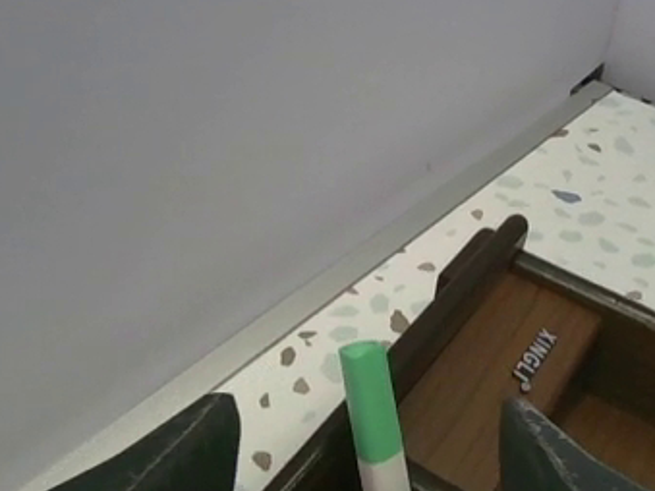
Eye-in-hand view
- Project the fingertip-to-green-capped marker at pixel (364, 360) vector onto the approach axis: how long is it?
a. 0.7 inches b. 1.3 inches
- b
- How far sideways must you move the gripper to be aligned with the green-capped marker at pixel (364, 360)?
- left 0.1 inches
